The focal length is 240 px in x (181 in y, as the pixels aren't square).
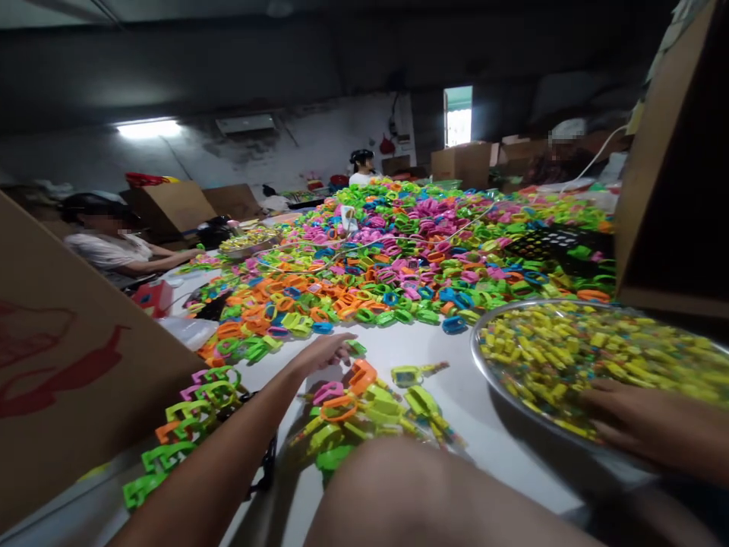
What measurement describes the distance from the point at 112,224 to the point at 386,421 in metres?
2.19

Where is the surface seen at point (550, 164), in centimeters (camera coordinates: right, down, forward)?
(142.8, -110.9, 179.0)

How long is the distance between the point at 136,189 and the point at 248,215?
2.42 metres

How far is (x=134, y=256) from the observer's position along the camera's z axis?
1.71 metres

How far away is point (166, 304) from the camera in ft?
3.43

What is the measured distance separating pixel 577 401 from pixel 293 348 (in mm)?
576

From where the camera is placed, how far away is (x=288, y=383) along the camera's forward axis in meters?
0.37

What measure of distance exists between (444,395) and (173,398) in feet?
1.54

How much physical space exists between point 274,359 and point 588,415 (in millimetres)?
606

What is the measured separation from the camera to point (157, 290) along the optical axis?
1117mm

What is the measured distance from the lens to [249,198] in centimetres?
451.1

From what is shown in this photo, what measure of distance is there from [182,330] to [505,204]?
123.7 cm

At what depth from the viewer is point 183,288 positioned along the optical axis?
1228 millimetres

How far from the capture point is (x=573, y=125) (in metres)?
1.55

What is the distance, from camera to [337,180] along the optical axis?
5.33m

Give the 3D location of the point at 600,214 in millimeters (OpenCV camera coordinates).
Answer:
(884, -292, 870)

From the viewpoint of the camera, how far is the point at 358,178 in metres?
2.67

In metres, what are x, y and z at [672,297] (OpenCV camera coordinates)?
(0.509, 0.052, 0.379)

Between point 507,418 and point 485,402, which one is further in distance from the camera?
point 485,402
